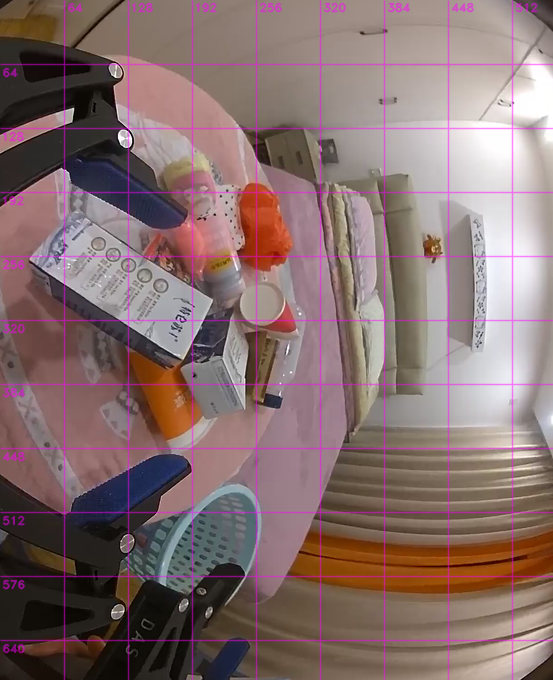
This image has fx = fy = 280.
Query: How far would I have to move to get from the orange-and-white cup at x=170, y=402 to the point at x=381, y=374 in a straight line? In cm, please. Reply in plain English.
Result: About 237 cm, straight-line.
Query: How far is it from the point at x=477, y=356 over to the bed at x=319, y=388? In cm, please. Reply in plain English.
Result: Best guess: 181 cm.
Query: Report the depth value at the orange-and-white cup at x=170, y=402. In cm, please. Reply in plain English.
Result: The camera is 22 cm from the orange-and-white cup at x=170, y=402.
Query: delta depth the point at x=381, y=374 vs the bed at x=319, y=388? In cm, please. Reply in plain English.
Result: I'd say 102 cm.
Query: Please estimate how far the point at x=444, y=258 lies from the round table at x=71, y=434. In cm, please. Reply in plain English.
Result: Around 248 cm.
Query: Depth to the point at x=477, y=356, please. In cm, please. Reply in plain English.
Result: 211 cm, roughly.
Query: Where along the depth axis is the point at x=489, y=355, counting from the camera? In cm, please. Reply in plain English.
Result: Roughly 205 cm.
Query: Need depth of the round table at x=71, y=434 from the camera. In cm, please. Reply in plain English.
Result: Approximately 17 cm.
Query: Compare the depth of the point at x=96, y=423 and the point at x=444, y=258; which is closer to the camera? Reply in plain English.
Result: The point at x=96, y=423 is in front.
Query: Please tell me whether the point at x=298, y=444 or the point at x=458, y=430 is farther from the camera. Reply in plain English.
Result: It would be the point at x=458, y=430.
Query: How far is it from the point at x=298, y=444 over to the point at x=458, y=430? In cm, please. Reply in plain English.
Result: Around 218 cm.
